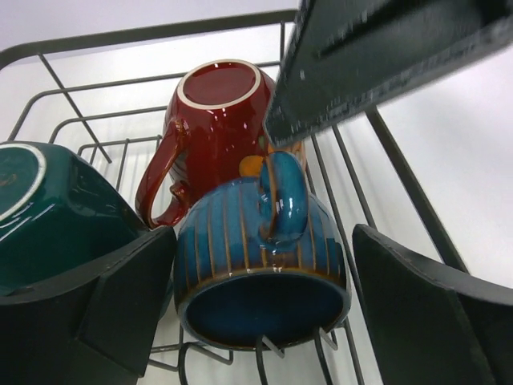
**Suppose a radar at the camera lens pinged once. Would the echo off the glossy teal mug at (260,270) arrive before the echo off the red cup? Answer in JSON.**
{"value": "yes"}

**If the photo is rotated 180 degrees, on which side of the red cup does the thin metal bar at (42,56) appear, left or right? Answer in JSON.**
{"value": "right"}

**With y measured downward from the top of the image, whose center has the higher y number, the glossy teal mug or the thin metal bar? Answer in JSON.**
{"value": "the glossy teal mug"}

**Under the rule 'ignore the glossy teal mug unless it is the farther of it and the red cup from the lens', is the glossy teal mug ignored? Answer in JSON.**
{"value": "yes"}

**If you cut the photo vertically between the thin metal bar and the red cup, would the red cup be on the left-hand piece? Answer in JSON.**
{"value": "no"}

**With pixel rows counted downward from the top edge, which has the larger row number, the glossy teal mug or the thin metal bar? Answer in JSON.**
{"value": "the glossy teal mug"}

